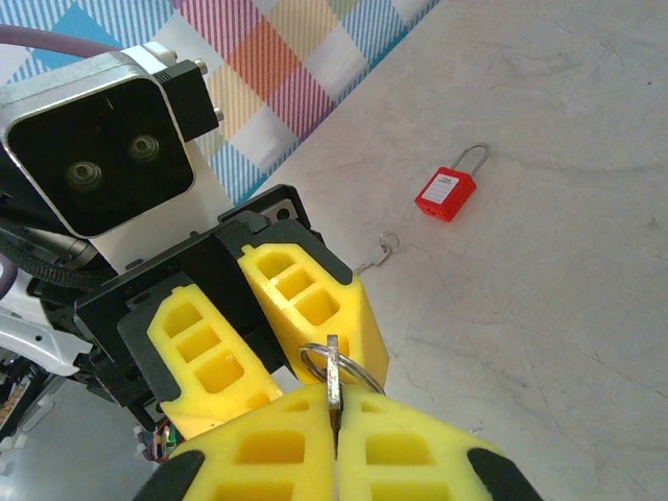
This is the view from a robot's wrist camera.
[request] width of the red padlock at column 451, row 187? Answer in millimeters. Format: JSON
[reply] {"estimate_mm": 41}
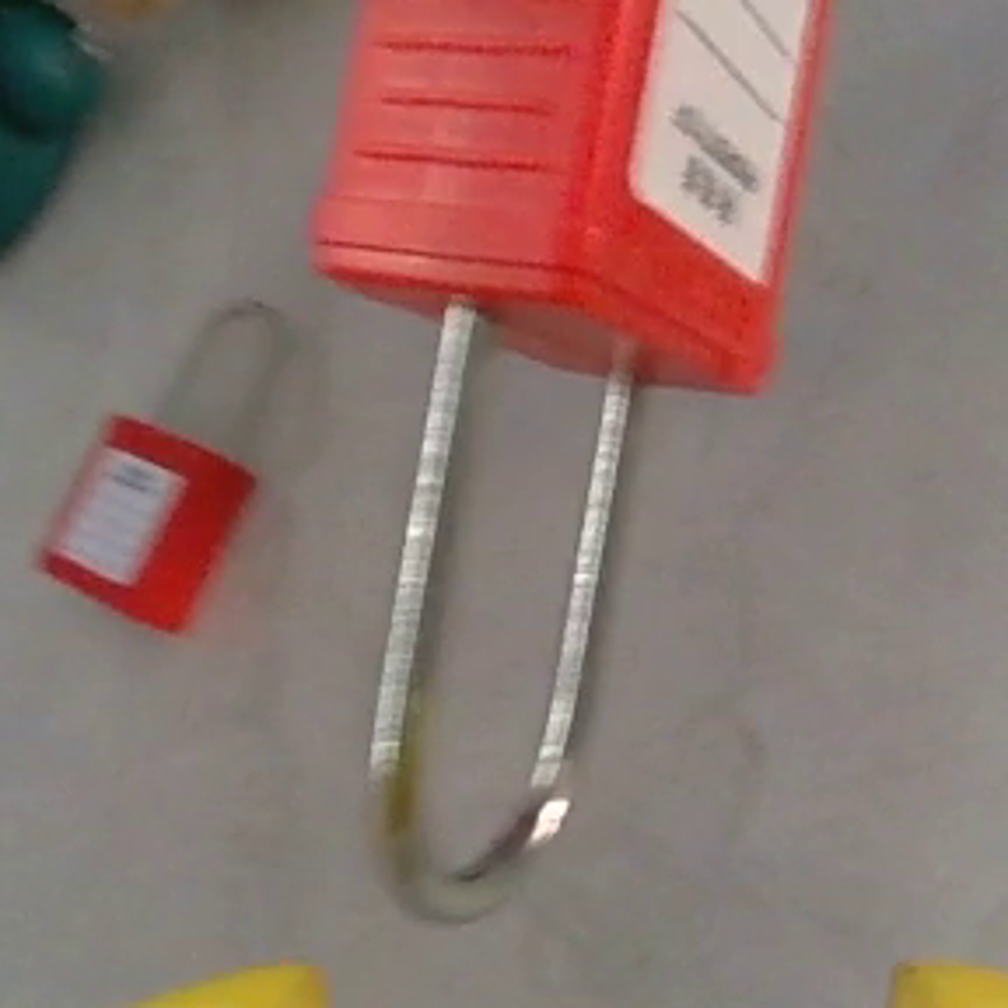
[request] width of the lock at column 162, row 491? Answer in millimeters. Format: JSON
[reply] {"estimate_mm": 40}
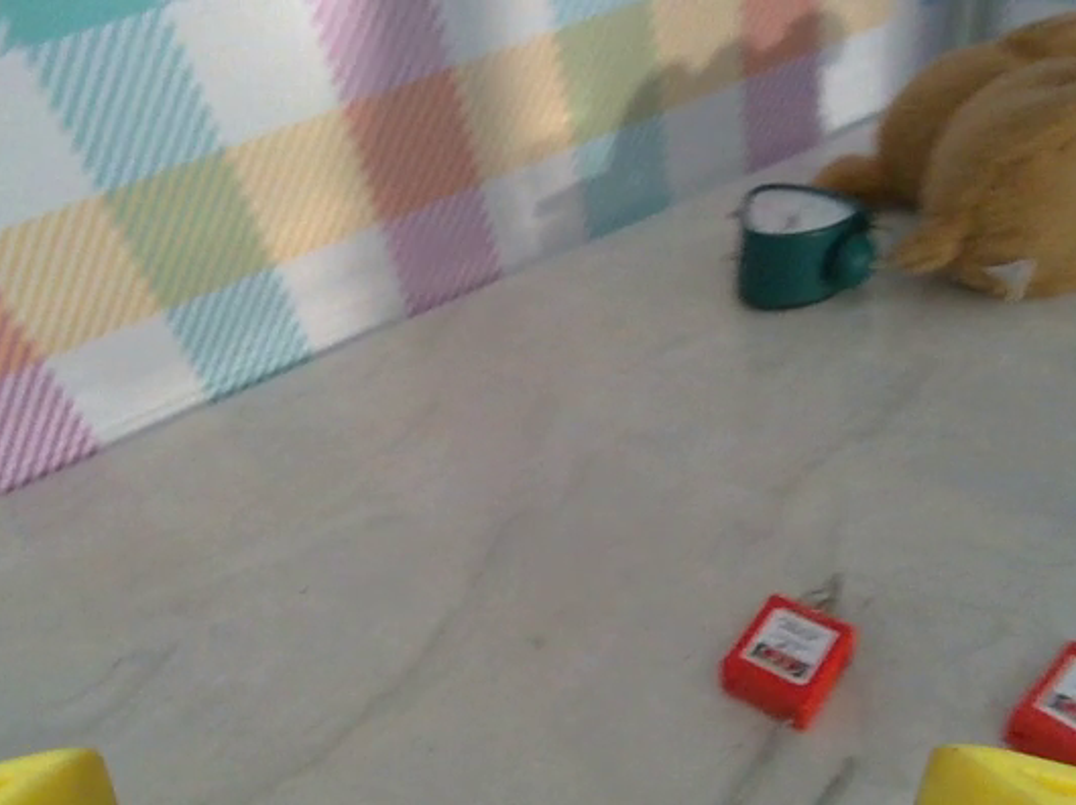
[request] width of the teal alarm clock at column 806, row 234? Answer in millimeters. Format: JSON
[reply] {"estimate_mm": 85}
